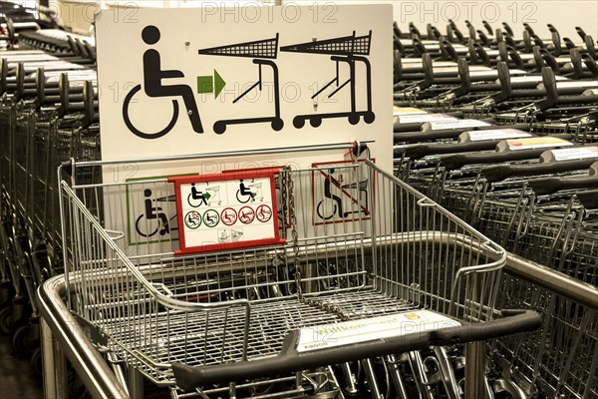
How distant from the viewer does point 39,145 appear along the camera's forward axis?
4.20 m

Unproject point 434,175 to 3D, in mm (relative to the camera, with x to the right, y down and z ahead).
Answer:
(402, -73, 2895)

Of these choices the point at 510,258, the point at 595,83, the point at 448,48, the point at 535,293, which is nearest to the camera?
the point at 510,258

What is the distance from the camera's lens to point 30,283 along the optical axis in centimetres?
425

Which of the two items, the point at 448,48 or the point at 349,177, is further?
the point at 448,48

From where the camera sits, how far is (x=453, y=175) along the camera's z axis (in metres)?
3.10

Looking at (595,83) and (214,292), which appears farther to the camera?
(595,83)

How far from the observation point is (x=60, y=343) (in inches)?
65.5

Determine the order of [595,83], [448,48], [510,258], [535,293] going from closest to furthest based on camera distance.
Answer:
[510,258] < [535,293] < [595,83] < [448,48]

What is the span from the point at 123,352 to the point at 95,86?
2874mm

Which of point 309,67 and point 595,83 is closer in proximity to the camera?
point 309,67

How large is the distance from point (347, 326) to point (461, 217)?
1.33 m

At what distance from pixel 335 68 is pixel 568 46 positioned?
18.8ft

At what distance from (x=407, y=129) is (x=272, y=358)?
6.21 ft

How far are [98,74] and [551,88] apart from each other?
249cm

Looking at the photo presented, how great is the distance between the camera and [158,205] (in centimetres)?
203

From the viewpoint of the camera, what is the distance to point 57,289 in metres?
1.86

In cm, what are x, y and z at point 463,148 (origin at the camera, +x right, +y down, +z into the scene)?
(49, -15, 288)

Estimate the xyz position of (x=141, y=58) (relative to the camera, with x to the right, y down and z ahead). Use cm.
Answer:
(-32, -29, 199)

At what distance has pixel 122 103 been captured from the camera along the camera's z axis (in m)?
1.98

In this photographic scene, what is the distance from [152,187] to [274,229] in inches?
10.7

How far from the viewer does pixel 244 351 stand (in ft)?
5.15

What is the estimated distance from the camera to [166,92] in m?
2.02
